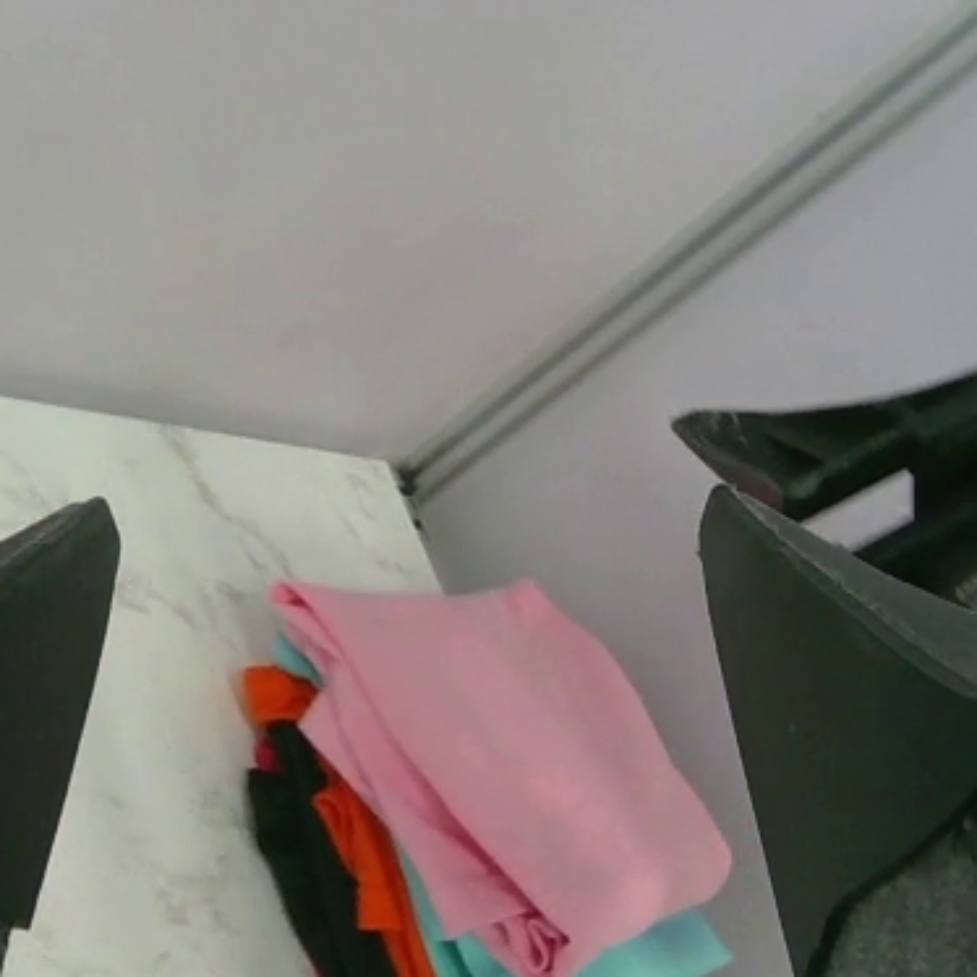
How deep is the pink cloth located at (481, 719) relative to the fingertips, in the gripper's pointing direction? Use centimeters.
I'd say 11.6 cm.

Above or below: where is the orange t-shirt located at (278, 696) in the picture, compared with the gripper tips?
The orange t-shirt located at (278, 696) appears below the gripper tips in the picture.

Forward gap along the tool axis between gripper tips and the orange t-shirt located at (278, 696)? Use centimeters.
Around 12.5 cm to go.

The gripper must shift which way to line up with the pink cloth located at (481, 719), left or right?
right

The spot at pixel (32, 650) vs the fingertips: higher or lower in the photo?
In the photo, the spot at pixel (32, 650) appears lower than the fingertips.

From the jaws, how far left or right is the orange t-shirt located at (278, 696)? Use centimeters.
Around 6.5 cm left.

